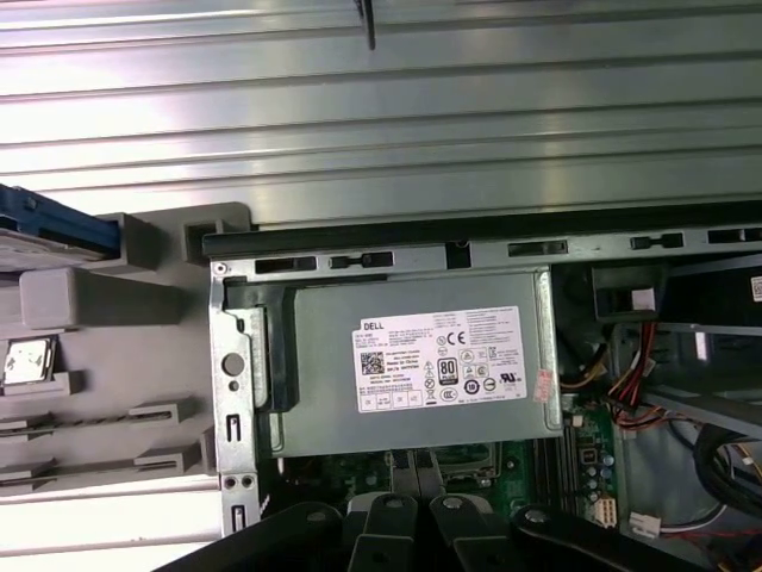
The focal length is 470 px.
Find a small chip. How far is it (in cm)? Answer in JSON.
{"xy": [27, 364], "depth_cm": 35.2}
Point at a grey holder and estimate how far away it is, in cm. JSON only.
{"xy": [120, 297], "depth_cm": 27.5}
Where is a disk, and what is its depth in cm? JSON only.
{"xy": [47, 231], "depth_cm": 26.0}
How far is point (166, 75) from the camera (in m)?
0.38
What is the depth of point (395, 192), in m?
0.38
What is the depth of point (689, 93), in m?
0.38
